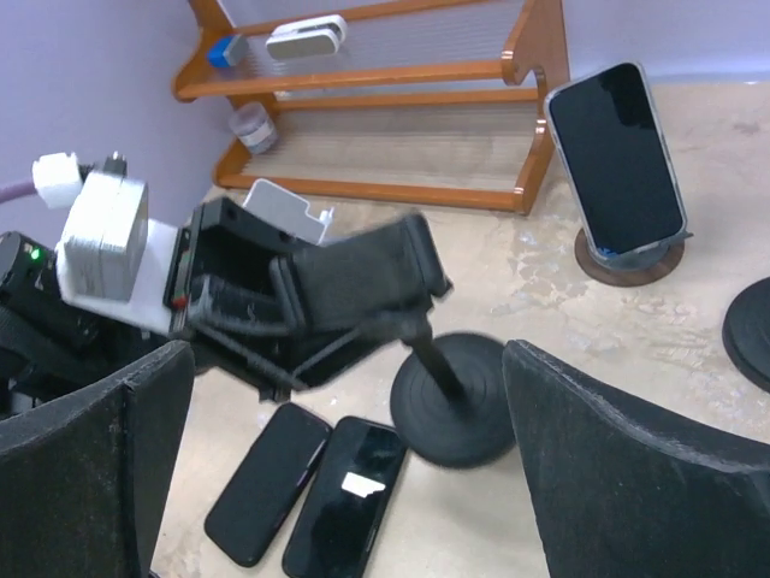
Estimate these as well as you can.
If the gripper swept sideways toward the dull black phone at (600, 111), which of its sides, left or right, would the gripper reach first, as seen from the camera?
left
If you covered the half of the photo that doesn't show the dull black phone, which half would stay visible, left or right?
right
